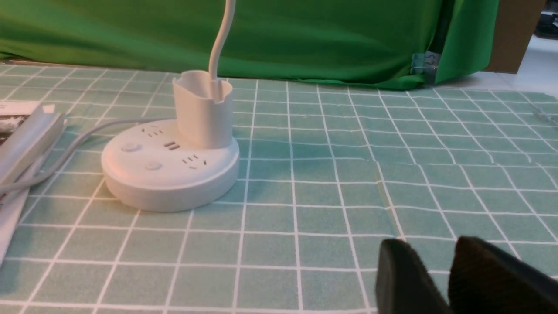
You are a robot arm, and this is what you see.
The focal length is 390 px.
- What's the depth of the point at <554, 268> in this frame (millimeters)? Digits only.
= 330
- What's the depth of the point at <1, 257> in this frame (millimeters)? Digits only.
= 296
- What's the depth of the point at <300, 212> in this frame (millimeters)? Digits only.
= 372
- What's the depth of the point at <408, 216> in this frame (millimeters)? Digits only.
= 375
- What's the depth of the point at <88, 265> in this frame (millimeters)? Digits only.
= 306
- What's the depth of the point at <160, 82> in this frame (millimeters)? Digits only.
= 592
